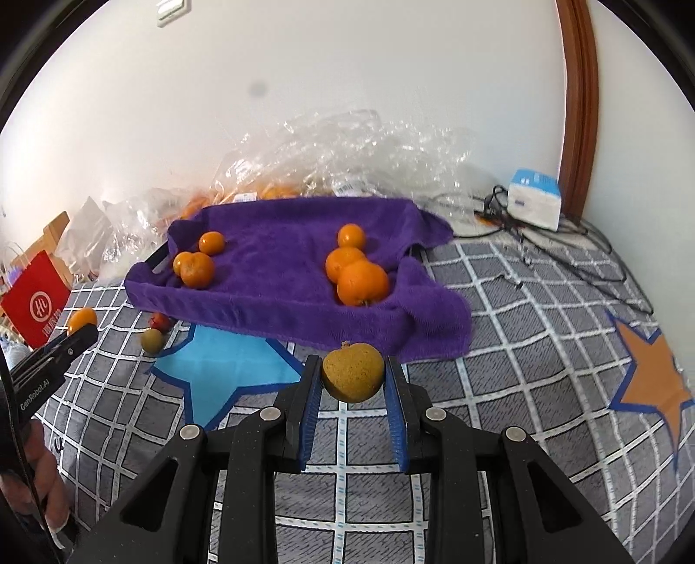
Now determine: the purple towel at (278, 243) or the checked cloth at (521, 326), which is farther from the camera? the purple towel
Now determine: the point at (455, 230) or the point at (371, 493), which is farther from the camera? the point at (455, 230)
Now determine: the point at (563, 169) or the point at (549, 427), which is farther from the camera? the point at (563, 169)
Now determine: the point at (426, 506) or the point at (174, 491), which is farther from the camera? the point at (426, 506)
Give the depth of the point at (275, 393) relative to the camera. about 7.0 inches
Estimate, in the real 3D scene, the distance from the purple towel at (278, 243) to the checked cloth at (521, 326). about 11.1 inches
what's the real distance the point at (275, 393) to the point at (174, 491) about 5.6 inches
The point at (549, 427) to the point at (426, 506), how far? about 3.7 inches
